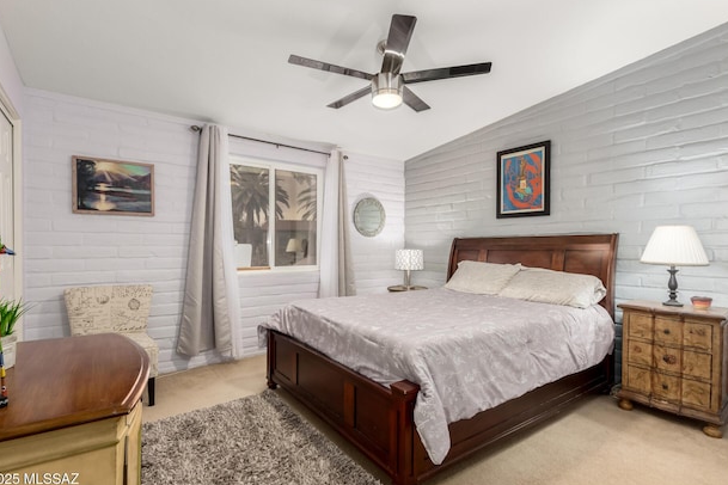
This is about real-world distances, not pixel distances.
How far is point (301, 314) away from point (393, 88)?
5.63 ft

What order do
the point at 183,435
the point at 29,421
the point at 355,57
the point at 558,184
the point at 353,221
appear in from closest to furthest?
1. the point at 29,421
2. the point at 183,435
3. the point at 355,57
4. the point at 558,184
5. the point at 353,221

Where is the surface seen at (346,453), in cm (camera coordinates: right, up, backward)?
(-11, -126, -216)

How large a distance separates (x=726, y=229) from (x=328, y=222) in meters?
3.52

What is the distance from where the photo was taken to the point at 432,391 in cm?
171

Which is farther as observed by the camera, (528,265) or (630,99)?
(528,265)

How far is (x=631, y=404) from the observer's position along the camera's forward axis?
2.79 meters

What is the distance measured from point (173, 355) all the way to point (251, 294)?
37.0 inches

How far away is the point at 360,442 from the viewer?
6.73 ft

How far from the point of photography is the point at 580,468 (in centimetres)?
205

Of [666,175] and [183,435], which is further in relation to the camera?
[666,175]

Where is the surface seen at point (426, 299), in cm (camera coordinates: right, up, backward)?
(56, -51, -328)

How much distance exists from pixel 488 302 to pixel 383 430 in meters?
1.55

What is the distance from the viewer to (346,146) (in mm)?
4601

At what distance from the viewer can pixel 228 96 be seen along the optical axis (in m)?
3.26

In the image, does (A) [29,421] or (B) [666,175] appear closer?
(A) [29,421]

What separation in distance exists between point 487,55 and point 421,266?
2.56m

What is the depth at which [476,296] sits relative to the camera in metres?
3.41

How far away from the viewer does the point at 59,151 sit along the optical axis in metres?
2.98

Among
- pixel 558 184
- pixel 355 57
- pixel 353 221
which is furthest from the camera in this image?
pixel 353 221

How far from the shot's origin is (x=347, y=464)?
2.04m

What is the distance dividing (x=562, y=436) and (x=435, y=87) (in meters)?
2.94

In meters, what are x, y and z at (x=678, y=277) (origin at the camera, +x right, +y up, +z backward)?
(2.40, -0.27, -2.81)
